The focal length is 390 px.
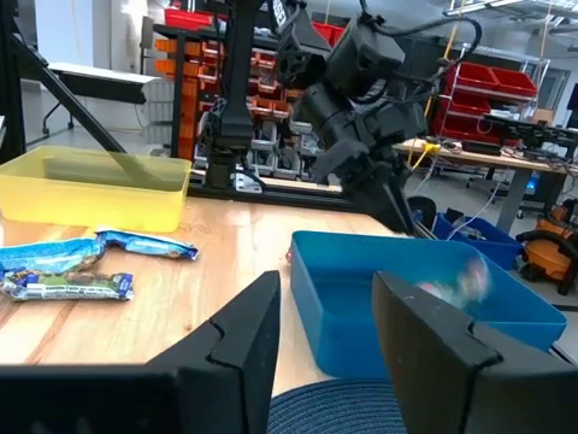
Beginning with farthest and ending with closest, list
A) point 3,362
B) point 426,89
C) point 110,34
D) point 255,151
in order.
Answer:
point 110,34
point 255,151
point 426,89
point 3,362

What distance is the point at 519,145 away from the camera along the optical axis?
3117 mm

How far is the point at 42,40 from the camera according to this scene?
14.400 feet

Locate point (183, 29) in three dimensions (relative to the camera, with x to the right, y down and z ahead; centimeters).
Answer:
(-66.7, -118.4, 245.8)

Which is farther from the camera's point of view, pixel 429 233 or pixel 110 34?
pixel 110 34

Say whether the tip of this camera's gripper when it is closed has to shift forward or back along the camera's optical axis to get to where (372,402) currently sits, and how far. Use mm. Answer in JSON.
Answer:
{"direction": "forward", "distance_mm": 217}

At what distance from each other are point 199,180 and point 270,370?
0.720 m

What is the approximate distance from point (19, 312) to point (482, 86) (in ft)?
12.127

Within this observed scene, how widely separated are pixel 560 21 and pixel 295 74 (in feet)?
17.553

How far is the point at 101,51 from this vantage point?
15.132 ft

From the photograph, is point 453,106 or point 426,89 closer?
point 426,89

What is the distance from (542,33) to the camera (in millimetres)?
4299

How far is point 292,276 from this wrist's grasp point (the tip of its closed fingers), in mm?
369

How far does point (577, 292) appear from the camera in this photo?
2.512 metres

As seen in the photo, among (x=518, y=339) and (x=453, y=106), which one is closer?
(x=518, y=339)

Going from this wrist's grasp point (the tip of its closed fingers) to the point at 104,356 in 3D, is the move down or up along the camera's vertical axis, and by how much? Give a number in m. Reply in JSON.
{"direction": "down", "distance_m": 0.102}

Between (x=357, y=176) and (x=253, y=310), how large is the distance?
343 millimetres

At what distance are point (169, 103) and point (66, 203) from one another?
2.400 meters

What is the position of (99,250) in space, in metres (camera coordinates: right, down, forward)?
(-0.226, 0.040, 0.463)

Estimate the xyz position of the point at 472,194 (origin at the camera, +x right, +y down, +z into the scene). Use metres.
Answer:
(1.790, -0.216, 3.774)

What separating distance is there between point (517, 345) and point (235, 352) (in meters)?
0.047

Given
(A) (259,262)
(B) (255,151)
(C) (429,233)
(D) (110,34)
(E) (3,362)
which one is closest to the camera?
(E) (3,362)

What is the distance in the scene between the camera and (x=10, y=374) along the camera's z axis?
35 mm

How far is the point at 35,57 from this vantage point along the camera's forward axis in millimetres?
647

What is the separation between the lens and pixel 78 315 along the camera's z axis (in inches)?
14.97

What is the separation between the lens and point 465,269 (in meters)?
0.532

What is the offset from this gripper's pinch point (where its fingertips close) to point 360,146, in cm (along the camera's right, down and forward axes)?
(6.1, -9.0, 28.2)
